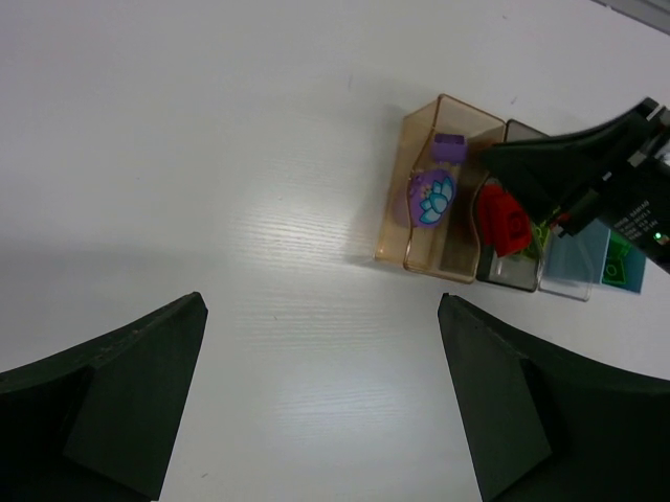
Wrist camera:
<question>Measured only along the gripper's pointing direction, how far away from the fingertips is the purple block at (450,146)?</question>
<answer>9.8 inches</answer>
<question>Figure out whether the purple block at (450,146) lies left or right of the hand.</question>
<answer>Right</answer>
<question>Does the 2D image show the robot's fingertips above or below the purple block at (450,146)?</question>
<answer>Below</answer>
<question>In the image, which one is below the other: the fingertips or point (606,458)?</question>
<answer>Point (606,458)</answer>
